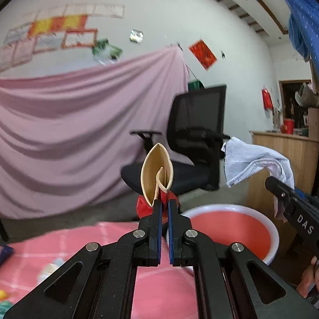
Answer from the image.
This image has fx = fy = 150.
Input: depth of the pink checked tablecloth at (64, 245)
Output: 9.5 inches.
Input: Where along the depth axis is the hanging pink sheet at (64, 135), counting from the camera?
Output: 32.6 inches.
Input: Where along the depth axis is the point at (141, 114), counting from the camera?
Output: 42.9 inches.
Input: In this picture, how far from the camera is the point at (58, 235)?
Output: 10.7 inches.
